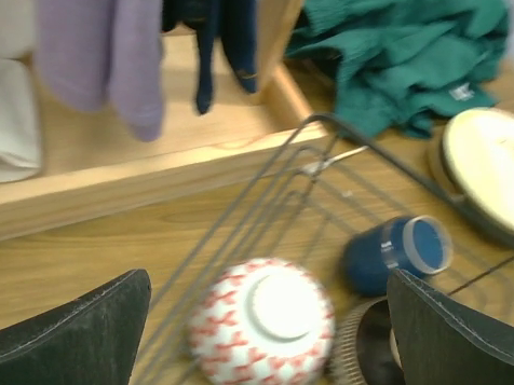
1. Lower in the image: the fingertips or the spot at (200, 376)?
The spot at (200, 376)
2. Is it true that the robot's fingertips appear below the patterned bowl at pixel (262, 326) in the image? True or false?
False
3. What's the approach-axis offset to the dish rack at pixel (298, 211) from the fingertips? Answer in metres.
About 0.222 m
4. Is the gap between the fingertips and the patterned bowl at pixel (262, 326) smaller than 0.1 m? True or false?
False
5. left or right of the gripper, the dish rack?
Right
